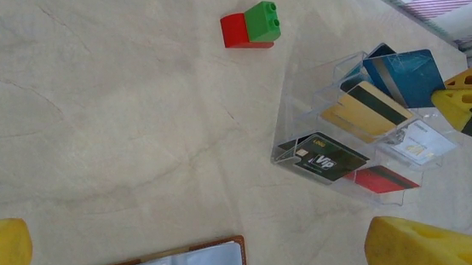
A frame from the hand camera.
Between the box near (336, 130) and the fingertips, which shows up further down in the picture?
the fingertips
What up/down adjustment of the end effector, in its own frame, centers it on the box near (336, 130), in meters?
down: 0.095 m
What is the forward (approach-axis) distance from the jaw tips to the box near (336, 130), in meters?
0.227 m
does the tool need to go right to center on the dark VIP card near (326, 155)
yes
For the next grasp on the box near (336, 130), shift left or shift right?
right
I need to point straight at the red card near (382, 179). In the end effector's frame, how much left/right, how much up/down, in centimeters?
right: 22.2 cm, then down: 17.2 cm
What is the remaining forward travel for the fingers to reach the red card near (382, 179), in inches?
9.7 in
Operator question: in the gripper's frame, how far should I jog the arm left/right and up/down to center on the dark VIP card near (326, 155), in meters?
right: 0.137 m, then down: 0.121 m
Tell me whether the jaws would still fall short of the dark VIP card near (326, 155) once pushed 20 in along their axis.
no
